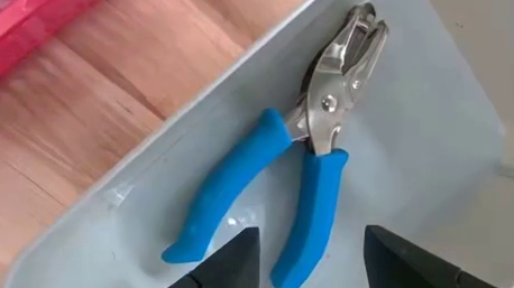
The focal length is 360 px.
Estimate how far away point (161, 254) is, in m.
0.162
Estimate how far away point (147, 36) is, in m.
0.149
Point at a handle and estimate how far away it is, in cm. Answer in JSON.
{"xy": [304, 249], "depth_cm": 16.3}
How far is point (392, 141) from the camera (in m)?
0.180
